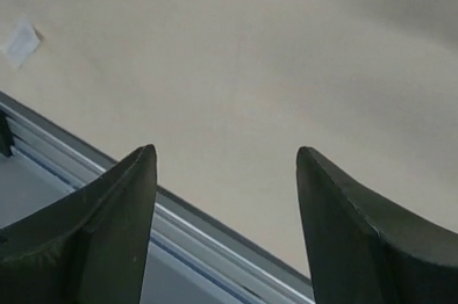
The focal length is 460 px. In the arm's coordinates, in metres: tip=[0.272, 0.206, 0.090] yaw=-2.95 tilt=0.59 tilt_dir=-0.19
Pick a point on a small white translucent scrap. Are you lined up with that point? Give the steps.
Small white translucent scrap: pixel (23, 42)
Where the gripper would land: (321, 50)
Offset right in the picture: about -0.235 m
Offset up in the picture: about -0.071 m
Picture right, in the arm's axes = (cos(yaw), sin(yaw)) = (cos(-2.95), sin(-2.95)) = (-0.982, -0.190)
Picture up, in the arm's axes = (-sin(yaw), cos(yaw)) = (0.190, -0.982)
Move = offset right * picture right + offset up * picture up = -0.235 * (-0.982, -0.190) + (-0.071) * (0.190, -0.982) = (0.217, 0.114) m
New position = tip + move = (0.272, 0.206) + (0.217, 0.114) = (0.489, 0.320) m
Distance to move = sqrt(0.217^2 + 0.114^2) = 0.245 m
Lined up (within 0.02 m)? 0.245 >= 0.02, so no
